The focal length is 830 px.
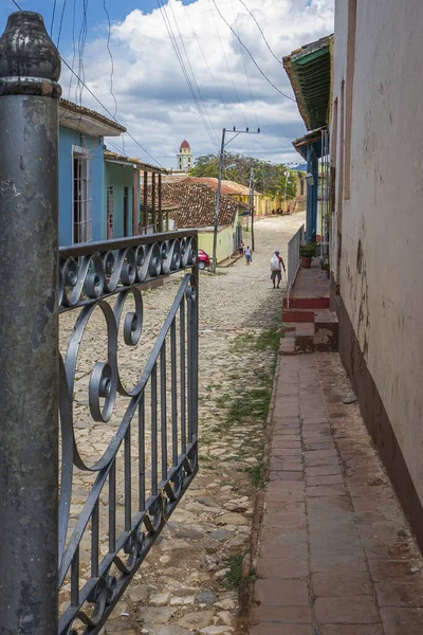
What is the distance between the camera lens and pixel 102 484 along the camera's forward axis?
2.37m

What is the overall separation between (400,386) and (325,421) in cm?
215

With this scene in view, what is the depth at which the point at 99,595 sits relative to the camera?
2447 millimetres

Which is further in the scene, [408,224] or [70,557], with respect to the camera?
[408,224]

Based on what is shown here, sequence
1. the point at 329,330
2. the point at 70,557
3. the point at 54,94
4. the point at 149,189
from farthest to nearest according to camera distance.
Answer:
the point at 149,189, the point at 329,330, the point at 70,557, the point at 54,94

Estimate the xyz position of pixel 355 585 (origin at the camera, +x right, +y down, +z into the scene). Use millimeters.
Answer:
(549, 1019, 3150)

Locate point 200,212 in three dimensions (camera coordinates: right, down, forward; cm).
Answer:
(-62, -585, 4606)

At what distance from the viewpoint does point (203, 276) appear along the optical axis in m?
30.8

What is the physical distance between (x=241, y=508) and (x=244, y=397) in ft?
10.8

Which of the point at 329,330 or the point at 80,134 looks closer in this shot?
the point at 329,330

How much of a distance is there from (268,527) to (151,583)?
24.6 inches

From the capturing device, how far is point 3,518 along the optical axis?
163cm

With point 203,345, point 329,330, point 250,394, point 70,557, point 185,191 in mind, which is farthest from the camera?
point 185,191

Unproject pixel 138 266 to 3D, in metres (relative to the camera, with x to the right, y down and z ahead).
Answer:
(-0.24, -0.17, 2.73)

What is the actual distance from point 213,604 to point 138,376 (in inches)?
218

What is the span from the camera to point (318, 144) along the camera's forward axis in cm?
1942

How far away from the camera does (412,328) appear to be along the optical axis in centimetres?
362

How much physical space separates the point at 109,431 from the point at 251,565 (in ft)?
10.6

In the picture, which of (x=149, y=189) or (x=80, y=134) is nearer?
(x=80, y=134)

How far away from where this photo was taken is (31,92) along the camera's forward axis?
1574 mm

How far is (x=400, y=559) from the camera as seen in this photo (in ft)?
11.2

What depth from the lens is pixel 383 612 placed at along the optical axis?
9.55 ft

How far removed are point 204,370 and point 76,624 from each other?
6.22 metres
